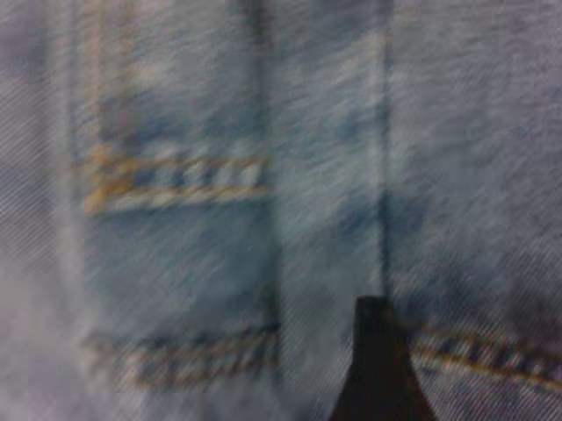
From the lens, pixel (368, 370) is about 9.3 centimeters away.
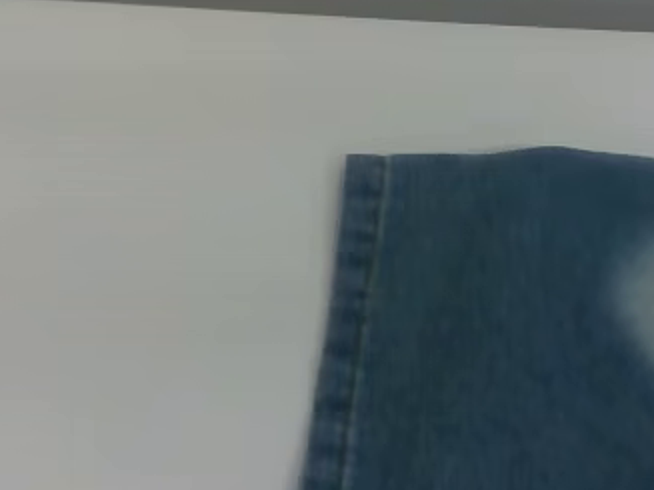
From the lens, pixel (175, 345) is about 48.3 centimeters away.
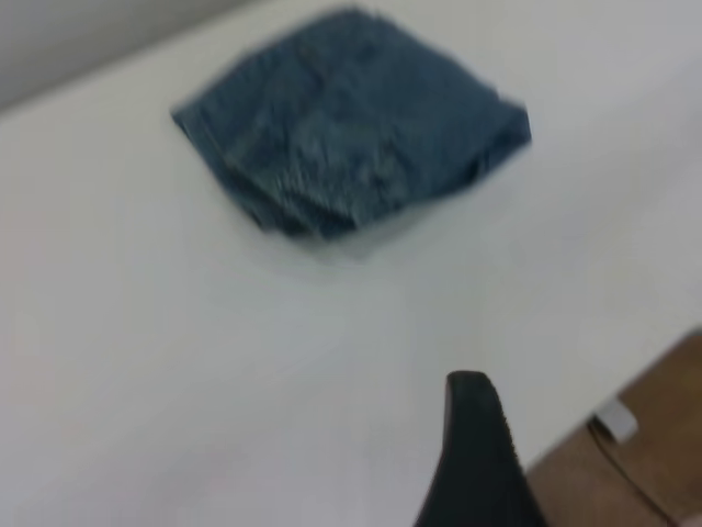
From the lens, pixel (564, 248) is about 59.5 centimeters away.
